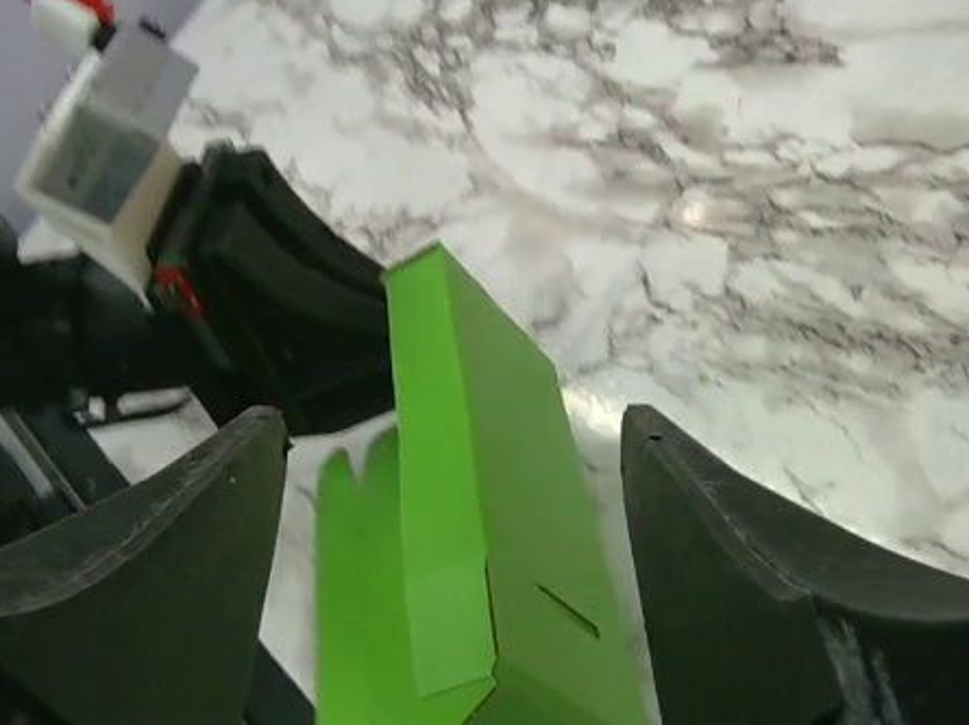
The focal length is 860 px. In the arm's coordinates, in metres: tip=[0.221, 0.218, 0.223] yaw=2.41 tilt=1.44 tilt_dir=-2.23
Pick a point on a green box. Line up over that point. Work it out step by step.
Green box: at (475, 660)
Where the gripper would land: (740, 634)
Offset right in the picture ≈ -0.026 m
Offset up in the picture ≈ -0.029 m
Picture right, in the arm's axes = (cos(yaw), sin(yaw)) = (cos(2.41), sin(2.41)) = (-0.744, 0.668)
Picture up, in the arm's axes = (-sin(yaw), cos(yaw)) = (-0.668, -0.744)
Move = offset right × picture right + offset up × picture up = -0.026 × (-0.744, 0.668) + (-0.029) × (-0.668, -0.744) = (0.039, 0.004) m
Target = tip + move = (0.221, 0.218) + (0.039, 0.004) = (0.260, 0.222) m
Distance to move = √(0.039² + 0.004²) = 0.039 m
Lined up before the move (within 0.02 m)? 0.039 ≥ 0.02, so no
